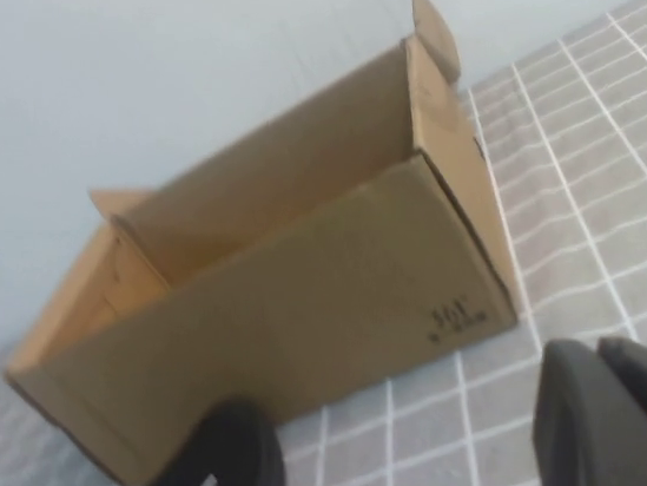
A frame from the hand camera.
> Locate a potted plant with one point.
Not found.
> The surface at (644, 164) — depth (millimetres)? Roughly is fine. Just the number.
485
